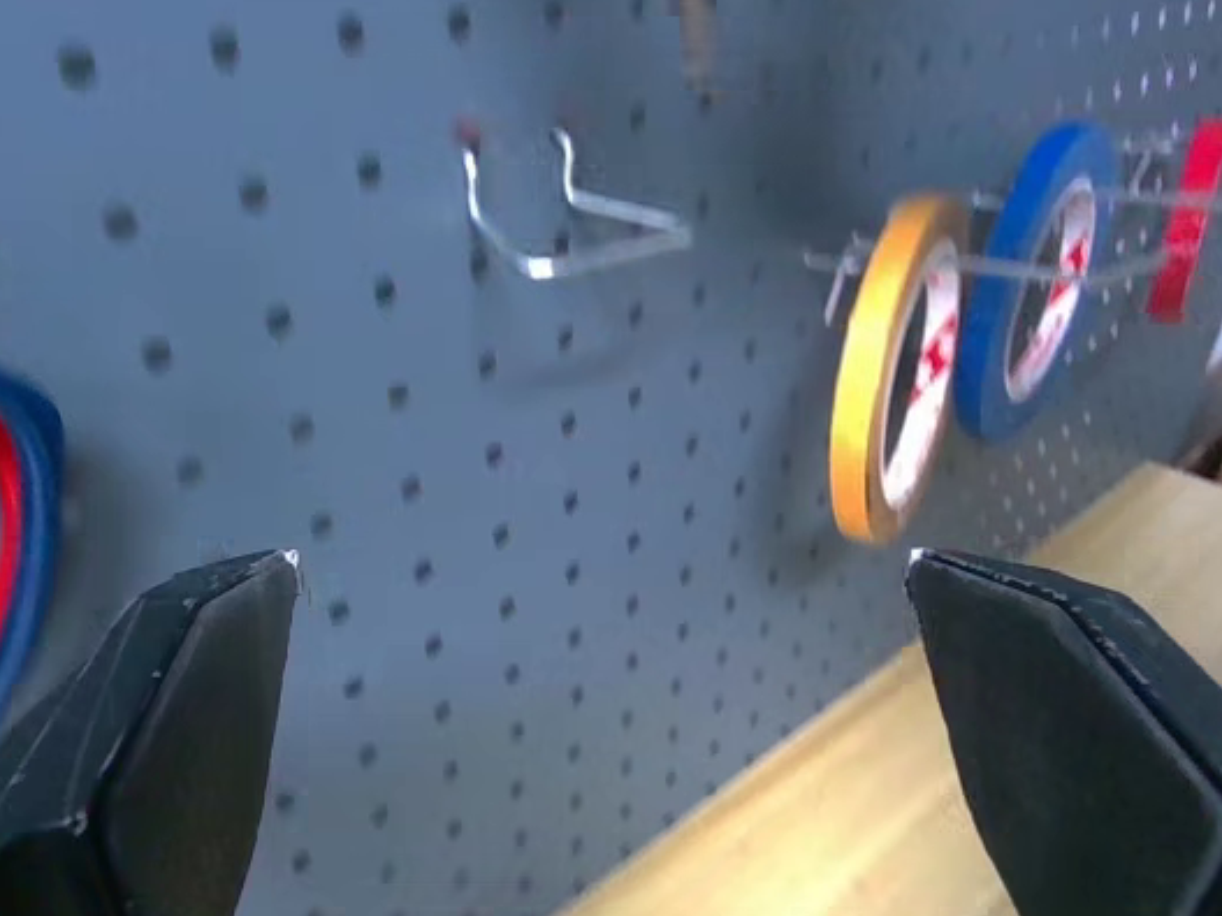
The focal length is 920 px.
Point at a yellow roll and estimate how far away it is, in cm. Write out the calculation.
Location: (879, 481)
Endpoints: (871, 542), (921, 195)
Size in the image = √((921 − 871)² + (542 − 195)²) = 351 px
True size ≈ 10.4 cm
Distance from the camera = focal length × true size ÷ size in the image = 920 × 10.4 ÷ 351 = 27.3 cm
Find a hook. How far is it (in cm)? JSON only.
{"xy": [666, 233], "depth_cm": 23.3}
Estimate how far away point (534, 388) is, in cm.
22.6
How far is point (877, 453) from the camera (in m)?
0.268
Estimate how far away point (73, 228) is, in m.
0.151
